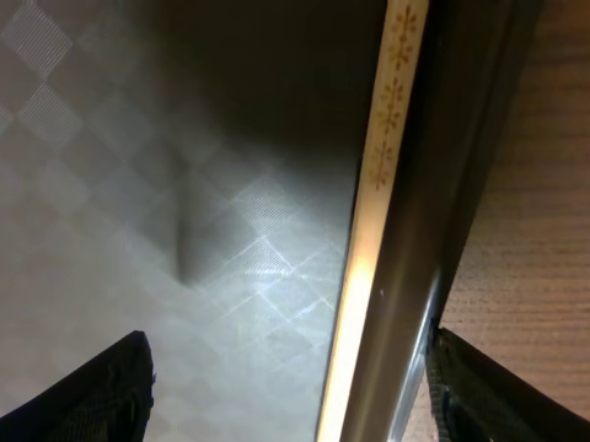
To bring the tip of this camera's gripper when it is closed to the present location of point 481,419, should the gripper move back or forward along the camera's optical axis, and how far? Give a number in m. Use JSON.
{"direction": "back", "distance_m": 0.029}

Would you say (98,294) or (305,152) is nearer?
(305,152)

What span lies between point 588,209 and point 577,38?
1.66 inches

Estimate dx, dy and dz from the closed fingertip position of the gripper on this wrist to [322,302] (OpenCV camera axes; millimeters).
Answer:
(11, -11, 21)

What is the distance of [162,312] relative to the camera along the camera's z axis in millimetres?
120

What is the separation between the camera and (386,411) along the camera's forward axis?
12.8cm

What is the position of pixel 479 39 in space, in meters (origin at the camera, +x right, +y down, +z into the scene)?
(0.039, -0.038, 0.084)

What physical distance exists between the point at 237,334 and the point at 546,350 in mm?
94

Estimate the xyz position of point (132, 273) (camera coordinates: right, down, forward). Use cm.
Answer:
(-4.8, 1.5, 11.5)

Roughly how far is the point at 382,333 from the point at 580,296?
5.6cm

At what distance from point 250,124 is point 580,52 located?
0.242ft

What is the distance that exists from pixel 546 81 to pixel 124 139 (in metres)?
0.10

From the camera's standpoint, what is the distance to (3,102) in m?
0.10

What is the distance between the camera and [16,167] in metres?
0.10

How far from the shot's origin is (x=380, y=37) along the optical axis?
8.5cm

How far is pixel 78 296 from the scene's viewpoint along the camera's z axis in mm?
120

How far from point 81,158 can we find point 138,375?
56 mm

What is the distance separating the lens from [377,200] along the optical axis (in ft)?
0.32

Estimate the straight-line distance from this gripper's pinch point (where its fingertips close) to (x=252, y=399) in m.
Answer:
0.05

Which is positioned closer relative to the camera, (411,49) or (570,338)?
(411,49)

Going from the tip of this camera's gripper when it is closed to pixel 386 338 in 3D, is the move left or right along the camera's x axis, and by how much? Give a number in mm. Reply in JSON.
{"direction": "right", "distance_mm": 30}

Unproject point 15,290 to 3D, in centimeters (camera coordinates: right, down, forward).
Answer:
(-8.7, 2.2, 12.0)

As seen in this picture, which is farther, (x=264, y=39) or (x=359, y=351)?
(x=359, y=351)

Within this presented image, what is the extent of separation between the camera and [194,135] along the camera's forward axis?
3.79 inches

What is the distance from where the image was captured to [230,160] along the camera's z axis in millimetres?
99
